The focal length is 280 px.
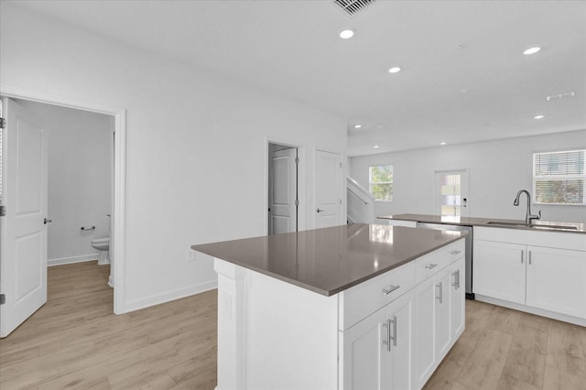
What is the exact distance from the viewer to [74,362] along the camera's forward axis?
75.8 inches

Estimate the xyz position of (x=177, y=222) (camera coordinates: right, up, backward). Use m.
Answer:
(-1.30, -0.31, -3.13)

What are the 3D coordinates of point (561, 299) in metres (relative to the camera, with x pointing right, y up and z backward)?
(2.51, -0.98, -2.61)

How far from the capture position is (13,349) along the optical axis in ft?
6.78

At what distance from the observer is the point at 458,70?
3.33m

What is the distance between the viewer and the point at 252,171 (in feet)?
12.6

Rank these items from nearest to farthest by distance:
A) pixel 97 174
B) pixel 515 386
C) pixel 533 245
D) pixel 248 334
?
pixel 248 334
pixel 515 386
pixel 533 245
pixel 97 174

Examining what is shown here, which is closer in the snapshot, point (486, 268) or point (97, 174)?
point (486, 268)

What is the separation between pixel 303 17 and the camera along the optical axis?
2.35 m

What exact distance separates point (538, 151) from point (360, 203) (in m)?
4.68

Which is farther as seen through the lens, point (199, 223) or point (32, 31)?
point (199, 223)

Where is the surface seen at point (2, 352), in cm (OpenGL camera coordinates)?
(-209, -114, -201)

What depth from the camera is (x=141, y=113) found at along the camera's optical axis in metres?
2.87

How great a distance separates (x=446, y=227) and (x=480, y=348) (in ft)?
4.57

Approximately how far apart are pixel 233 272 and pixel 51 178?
4.89 metres

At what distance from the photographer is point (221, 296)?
1.48m

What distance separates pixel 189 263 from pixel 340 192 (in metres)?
2.91

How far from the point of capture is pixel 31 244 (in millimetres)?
2674

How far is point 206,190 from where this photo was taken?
11.1ft

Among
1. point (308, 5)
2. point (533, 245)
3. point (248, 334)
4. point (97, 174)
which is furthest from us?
point (97, 174)

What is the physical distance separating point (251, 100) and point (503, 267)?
11.7ft

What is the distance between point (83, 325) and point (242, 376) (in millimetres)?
1927
